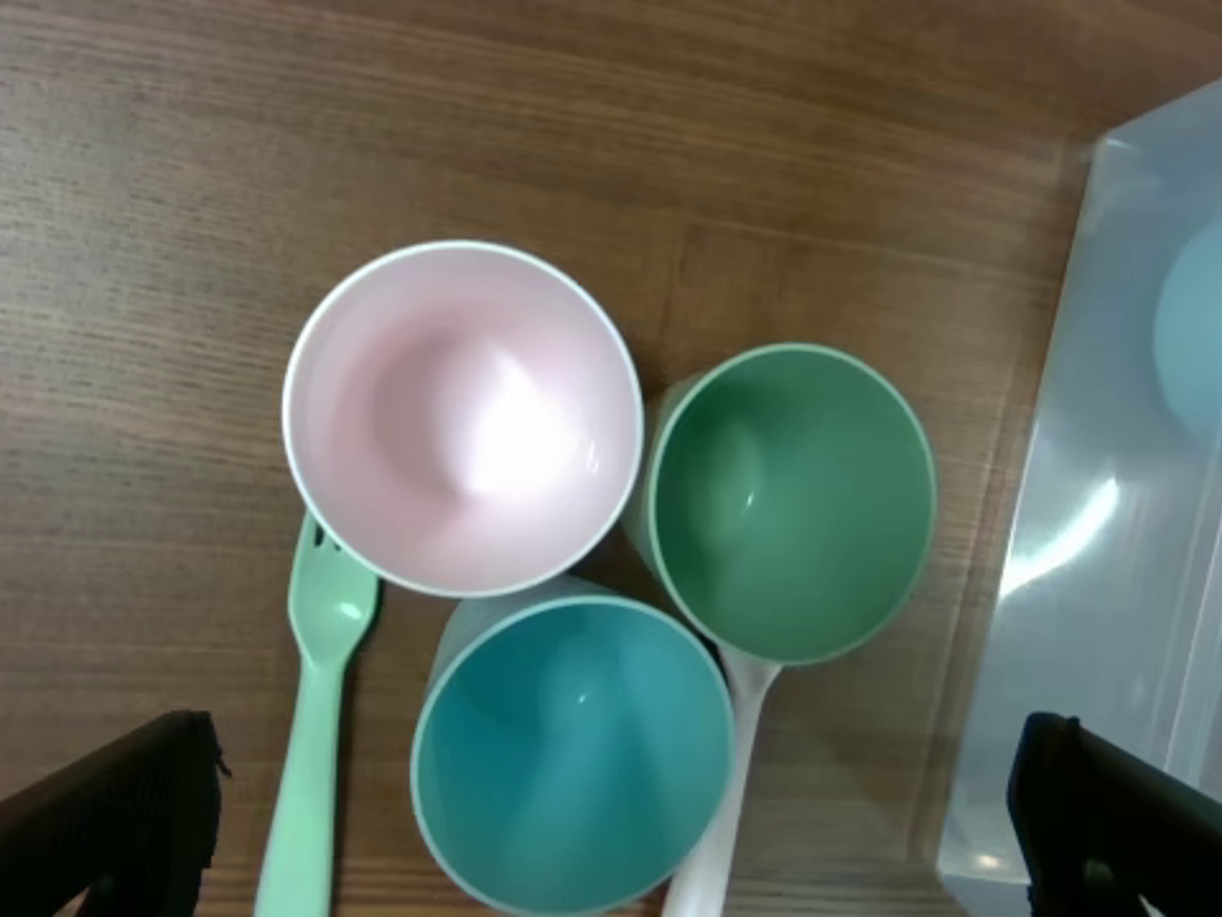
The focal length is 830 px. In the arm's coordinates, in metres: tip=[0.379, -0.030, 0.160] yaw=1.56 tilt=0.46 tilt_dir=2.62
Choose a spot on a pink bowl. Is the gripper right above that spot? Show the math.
Pink bowl: at (462, 393)
Spot straight below the gripper: (520, 589)
Gap right in the image ≈ -0.008 m
Gap up in the image ≈ 0.045 m
Image right, in the arm's axes = (cos(yaw), sin(yaw)) = (cos(1.56), sin(1.56)) = (0.011, 1.000)
Image up, in the arm's axes = (-sin(yaw), cos(yaw)) = (-1.000, 0.011)
Move = gap right * image right + gap up * image up = -0.008 * (0.011, 1.000) + 0.045 * (-1.000, 0.011) = (-0.045, -0.008) m
Target = tip + move = (0.379, -0.030) + (-0.045, -0.008) = (0.334, -0.038) m
Length of the move = sqrt((-0.045)^2 + (-0.008)^2) = 0.046 m
Lined up (within 0.02 m)? 0.046 >= 0.02, so no
